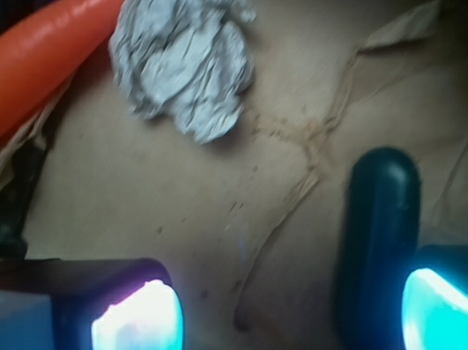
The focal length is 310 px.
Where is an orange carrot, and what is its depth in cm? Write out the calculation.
Position in the image: (44, 47)
Edges: (32, 14), (80, 63)
Span in the image = √((80 - 32)² + (63 - 14)²) = 69 px
True span ≈ 2.7 cm
Depth = focal length × true span / span in the image = 310 × 2.7 / 69 = 12.1 cm
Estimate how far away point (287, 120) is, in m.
0.136
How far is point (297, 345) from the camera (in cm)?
13.8
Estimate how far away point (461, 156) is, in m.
0.129
